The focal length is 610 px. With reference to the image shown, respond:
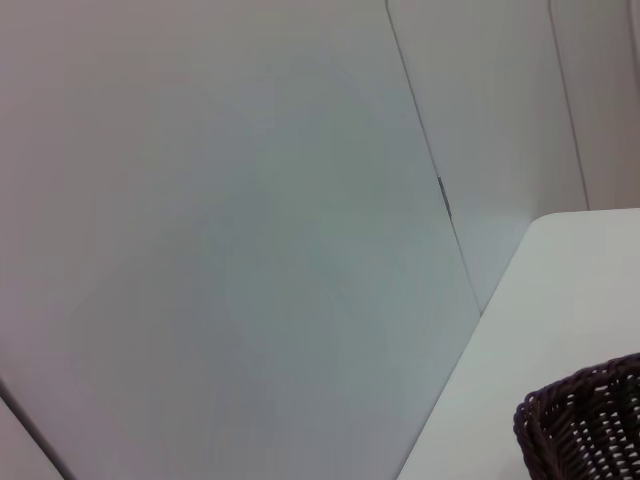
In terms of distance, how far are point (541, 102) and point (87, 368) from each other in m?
0.695

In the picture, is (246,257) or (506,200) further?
(506,200)

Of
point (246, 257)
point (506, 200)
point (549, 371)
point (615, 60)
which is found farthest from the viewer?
point (615, 60)

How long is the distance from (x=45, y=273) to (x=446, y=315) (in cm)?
40.4

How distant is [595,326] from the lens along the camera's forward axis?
586 millimetres

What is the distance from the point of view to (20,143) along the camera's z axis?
0.261 meters

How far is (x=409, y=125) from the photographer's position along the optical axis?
0.528 m

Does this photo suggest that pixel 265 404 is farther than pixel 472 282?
No

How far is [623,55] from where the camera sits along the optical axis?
3.509 feet

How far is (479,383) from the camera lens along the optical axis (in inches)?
22.62

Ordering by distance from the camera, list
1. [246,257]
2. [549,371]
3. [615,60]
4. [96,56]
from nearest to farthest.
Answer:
[96,56], [246,257], [549,371], [615,60]

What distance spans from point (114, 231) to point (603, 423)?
36.5 centimetres

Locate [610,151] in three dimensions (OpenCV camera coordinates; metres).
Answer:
(0.497, -0.153, 1.029)

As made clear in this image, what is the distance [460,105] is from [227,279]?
356 millimetres

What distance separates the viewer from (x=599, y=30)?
95.7 centimetres

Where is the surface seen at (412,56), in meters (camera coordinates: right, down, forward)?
(0.086, -0.161, 0.530)

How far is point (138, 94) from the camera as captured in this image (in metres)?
0.309

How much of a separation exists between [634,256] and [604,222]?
79mm

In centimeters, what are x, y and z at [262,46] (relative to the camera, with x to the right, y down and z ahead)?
(-3.2, -12.2, 38.2)

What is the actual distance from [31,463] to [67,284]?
0.078 metres

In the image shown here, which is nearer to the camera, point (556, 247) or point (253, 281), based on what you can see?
point (253, 281)

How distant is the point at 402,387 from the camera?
0.519 meters

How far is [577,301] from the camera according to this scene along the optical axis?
2.053 ft
